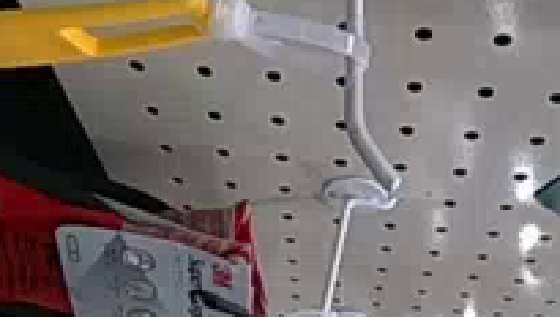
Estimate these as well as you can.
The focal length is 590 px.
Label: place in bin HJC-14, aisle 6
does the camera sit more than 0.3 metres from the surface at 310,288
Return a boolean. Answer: True
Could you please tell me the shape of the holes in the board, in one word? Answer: Round
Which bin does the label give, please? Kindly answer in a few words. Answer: HJC-14
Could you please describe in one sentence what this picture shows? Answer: A pale pegboard with metal display hooks is seen up close, with a red item bearing a printed card at the lower left.
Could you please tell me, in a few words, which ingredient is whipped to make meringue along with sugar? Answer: Egg whites
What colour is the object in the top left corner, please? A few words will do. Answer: Mostly yellow
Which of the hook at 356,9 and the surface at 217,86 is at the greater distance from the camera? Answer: surface at 217,86
